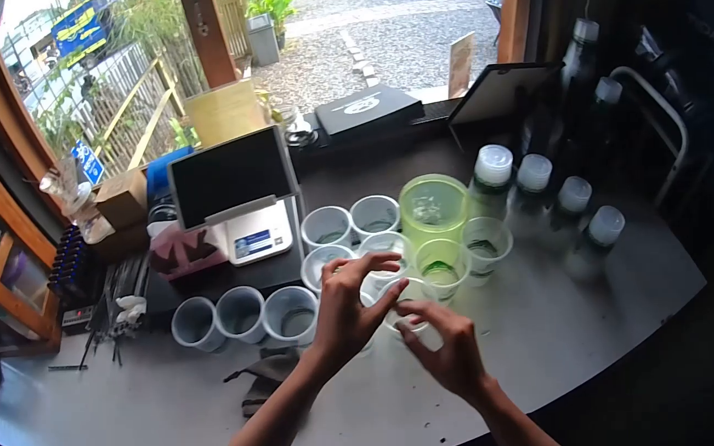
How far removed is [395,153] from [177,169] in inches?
26.40

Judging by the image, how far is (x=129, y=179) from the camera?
63.9 centimetres

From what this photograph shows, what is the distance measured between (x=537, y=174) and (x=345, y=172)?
0.43 meters

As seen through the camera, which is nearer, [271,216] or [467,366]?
[467,366]

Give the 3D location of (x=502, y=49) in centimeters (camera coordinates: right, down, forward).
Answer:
(39.0, -47.0, 76.6)

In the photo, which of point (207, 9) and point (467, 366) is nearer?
point (467, 366)

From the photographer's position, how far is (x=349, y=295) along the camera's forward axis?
1.132 ft

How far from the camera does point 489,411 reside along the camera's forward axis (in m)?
0.33

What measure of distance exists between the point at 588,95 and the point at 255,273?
2.675ft

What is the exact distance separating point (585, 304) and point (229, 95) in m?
0.80

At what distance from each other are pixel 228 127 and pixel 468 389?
2.034 feet

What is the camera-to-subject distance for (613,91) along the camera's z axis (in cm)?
52.8

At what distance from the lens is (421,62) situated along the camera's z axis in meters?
3.45

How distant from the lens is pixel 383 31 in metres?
4.13

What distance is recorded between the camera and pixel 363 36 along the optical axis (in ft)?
13.61

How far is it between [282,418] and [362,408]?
0.19 meters

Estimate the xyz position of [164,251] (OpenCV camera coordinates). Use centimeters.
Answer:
(-34.1, 5.3, 52.8)

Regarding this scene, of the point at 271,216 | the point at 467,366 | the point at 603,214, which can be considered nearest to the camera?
the point at 467,366

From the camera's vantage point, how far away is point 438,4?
521.5 centimetres

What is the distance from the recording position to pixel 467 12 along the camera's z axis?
449.7 centimetres

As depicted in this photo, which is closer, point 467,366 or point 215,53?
point 467,366

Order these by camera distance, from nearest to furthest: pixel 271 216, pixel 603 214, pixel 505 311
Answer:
pixel 603 214 < pixel 505 311 < pixel 271 216

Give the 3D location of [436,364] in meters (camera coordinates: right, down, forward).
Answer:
(0.082, 0.153, 0.332)
